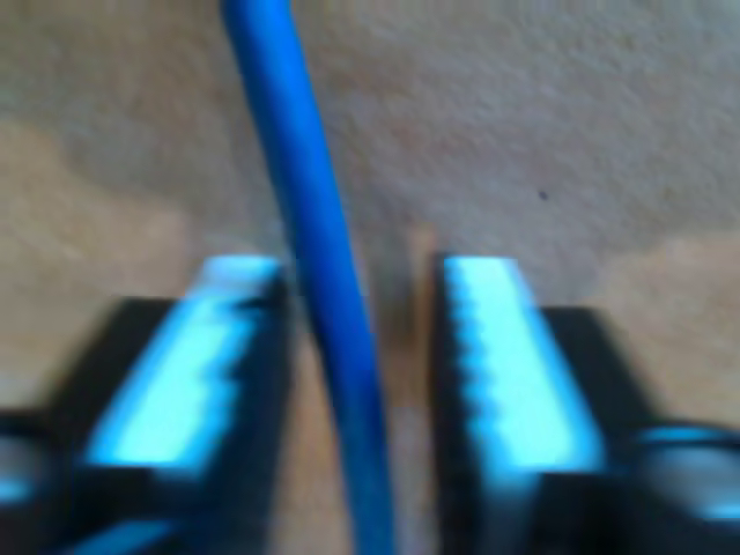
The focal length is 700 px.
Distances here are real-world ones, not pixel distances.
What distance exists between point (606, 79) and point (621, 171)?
11 mm

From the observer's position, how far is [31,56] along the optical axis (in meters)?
0.072

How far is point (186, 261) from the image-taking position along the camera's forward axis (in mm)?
82

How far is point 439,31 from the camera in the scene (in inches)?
2.85

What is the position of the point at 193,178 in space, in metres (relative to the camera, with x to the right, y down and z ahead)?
(-0.020, -0.011, 0.078)

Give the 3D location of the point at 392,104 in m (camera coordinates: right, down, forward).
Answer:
(0.001, -0.018, 0.075)

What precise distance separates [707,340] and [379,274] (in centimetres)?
4.2

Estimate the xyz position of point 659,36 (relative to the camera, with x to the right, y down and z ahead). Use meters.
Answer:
(0.029, -0.025, 0.073)

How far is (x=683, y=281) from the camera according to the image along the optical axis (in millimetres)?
86

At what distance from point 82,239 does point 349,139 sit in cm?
3.3

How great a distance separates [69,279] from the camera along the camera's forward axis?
0.275ft

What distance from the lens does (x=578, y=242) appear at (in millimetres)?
83

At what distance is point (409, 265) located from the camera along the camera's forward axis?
0.275ft

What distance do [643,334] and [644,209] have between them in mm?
17

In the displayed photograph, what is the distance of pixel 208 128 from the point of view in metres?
0.076

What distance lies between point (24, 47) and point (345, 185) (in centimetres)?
3.5

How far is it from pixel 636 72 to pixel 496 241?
0.023m

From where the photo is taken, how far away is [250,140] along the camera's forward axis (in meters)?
0.076
